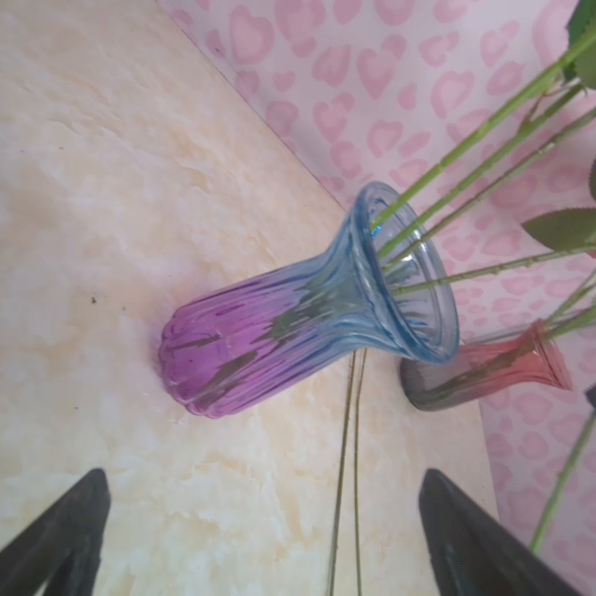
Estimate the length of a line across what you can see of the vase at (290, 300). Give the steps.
True span: about 22.0 cm
Edge pixels: (163, 332), (441, 264)
Span in the image = sqrt((441 - 163)^2 + (332 - 264)^2) = 286 px
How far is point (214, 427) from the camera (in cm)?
31.8
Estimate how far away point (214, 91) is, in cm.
50.1
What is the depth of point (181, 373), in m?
0.273
